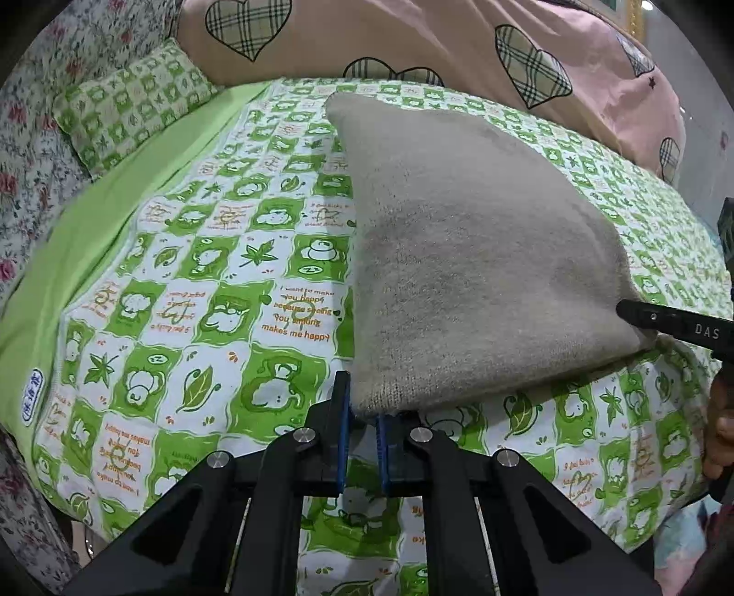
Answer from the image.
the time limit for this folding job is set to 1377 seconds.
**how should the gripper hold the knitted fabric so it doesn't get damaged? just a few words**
gently, without stretching the knit

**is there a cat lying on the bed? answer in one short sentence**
no, there's no cat on the bed.

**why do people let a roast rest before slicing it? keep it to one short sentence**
resting helps the meat hold on to its juices when it's cut.

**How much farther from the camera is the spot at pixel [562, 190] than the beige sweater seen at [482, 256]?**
0.061 metres

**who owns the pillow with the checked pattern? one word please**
unknown

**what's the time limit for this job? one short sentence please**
the time limit is 1377 seconds.

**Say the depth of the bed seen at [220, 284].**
0.164 metres

